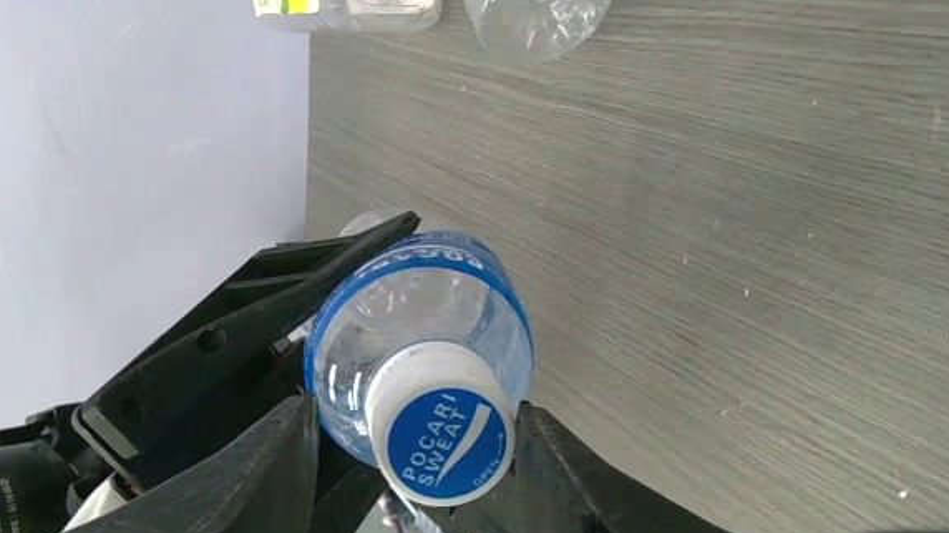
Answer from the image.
1. After going 3 cm forward, am I still short of the bottle located at (420, 347)?
no
